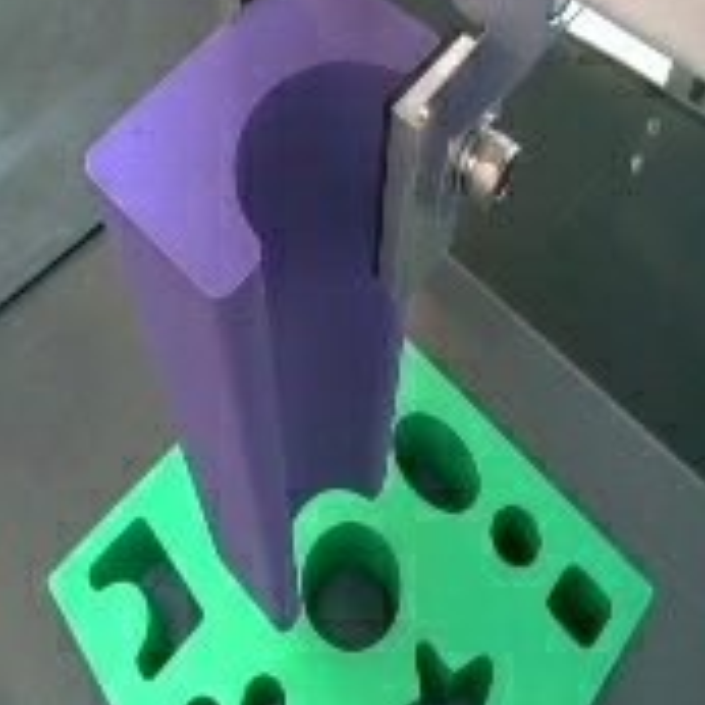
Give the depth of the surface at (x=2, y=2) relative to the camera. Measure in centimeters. 45.8 centimeters
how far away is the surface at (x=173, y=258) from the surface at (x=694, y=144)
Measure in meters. 0.340 meters
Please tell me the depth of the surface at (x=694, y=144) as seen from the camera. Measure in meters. 0.355 meters
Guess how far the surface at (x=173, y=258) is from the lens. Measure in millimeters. 101 millimeters
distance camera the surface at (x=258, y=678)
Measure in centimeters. 31.9 centimeters
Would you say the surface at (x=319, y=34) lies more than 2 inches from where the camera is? Yes
